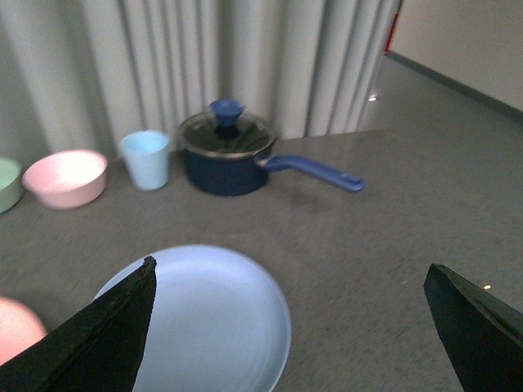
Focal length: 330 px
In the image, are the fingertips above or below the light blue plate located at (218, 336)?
Above
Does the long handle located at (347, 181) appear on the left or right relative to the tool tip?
Right
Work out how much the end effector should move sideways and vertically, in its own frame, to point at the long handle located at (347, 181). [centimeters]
Right 11.2 centimeters; down 13.8 centimeters
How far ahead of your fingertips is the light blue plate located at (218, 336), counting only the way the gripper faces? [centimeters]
~15.9 centimeters
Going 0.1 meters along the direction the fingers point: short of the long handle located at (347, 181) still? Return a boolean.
True
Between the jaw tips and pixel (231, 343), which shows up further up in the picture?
The jaw tips
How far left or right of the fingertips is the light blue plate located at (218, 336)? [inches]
Left 2.2 inches
